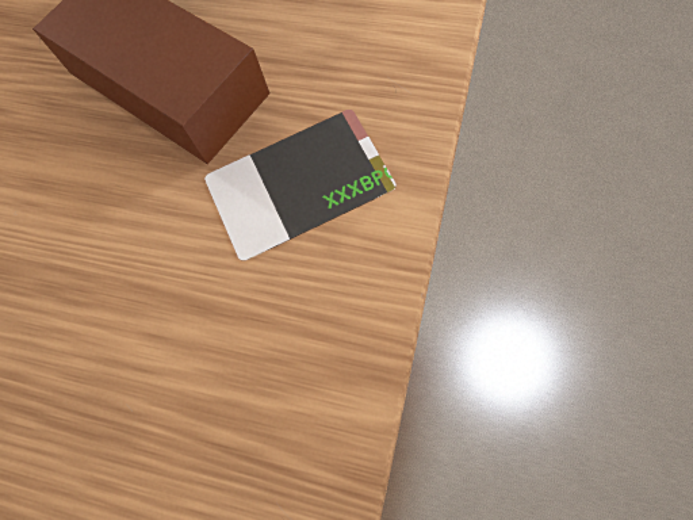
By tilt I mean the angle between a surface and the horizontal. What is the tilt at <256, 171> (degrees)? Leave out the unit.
0

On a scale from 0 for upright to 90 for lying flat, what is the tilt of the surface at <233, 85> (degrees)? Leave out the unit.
0

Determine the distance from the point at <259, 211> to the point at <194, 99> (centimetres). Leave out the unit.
6

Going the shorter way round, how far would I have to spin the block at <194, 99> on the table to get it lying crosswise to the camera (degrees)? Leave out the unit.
37

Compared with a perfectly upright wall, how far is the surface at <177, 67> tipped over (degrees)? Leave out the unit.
90

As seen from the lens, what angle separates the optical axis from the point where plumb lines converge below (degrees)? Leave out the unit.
21

